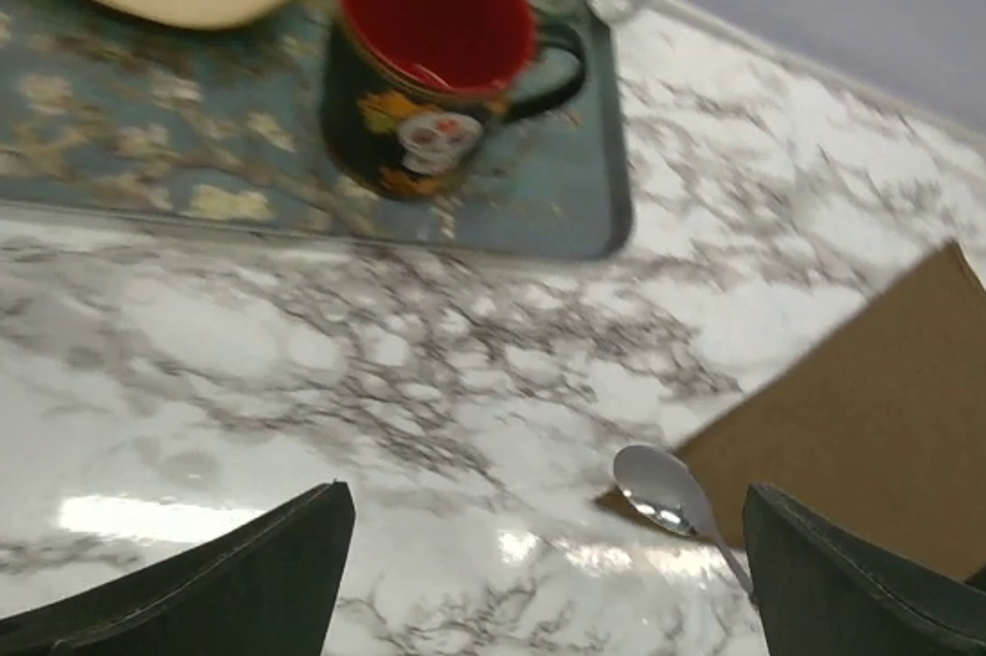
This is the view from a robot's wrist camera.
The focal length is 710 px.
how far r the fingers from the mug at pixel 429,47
0.359 m
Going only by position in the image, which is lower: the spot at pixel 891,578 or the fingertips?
the spot at pixel 891,578
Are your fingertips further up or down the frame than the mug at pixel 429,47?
down
